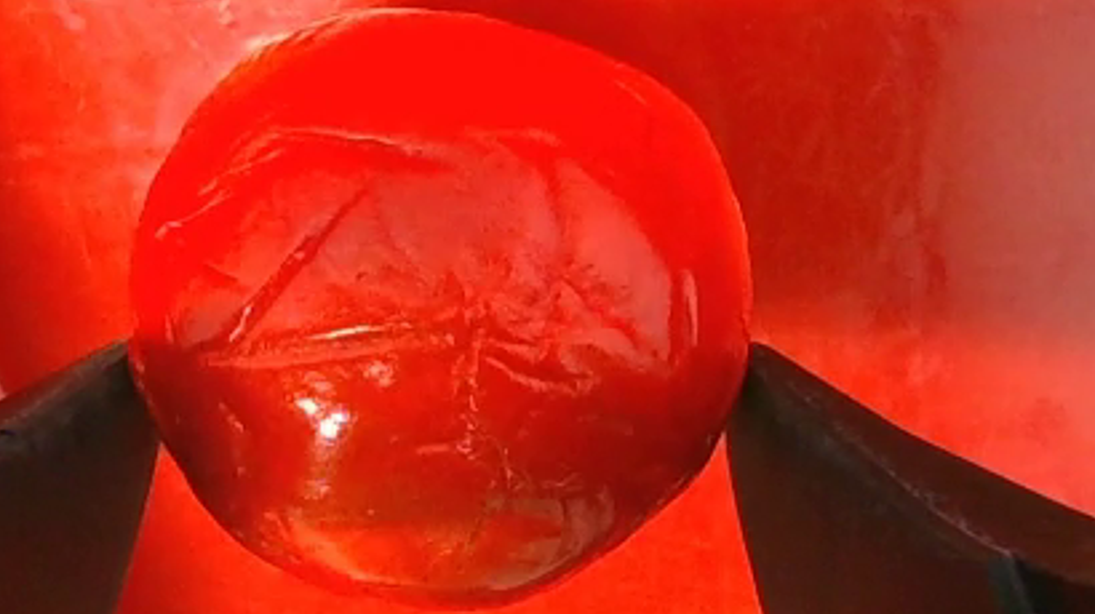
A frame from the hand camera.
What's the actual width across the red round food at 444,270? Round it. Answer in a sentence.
The span of the red round food at 444,270 from edge to edge is 3 in.

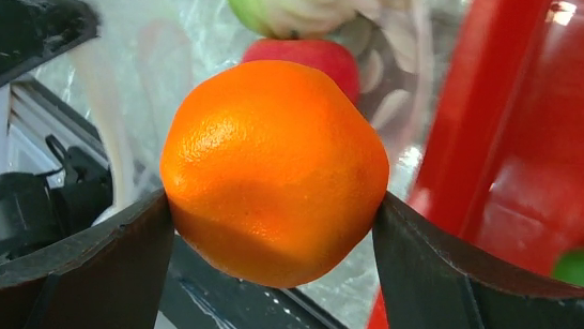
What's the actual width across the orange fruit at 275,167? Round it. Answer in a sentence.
The span of the orange fruit at 275,167 from edge to edge is 3 in.

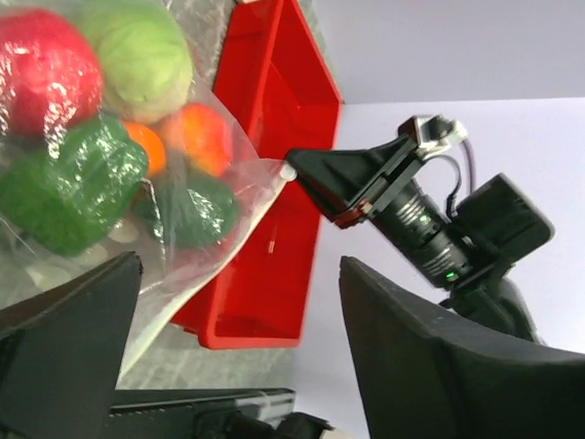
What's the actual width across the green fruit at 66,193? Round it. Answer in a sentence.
The span of the green fruit at 66,193 from edge to edge is 3 in.

